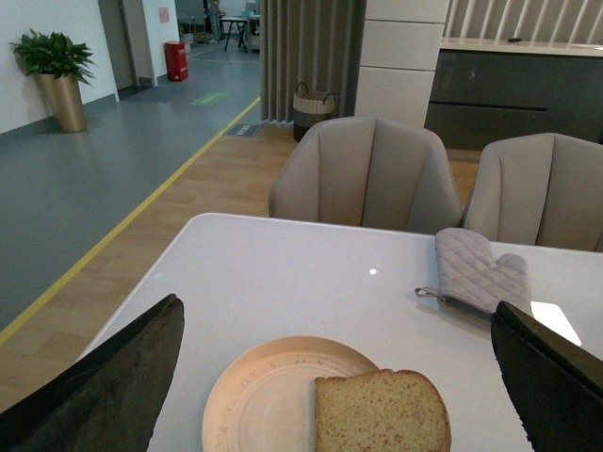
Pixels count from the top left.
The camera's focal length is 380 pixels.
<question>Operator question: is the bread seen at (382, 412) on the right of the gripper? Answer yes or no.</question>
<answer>yes</answer>
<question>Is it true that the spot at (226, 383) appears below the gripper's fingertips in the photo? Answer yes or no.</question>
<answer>yes</answer>
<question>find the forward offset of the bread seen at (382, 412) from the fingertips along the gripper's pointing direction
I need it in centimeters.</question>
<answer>17.1</answer>
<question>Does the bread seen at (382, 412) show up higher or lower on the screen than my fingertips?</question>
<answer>lower</answer>
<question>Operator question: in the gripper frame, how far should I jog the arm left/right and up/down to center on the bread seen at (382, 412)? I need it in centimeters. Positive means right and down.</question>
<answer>7.9, 29.9</answer>
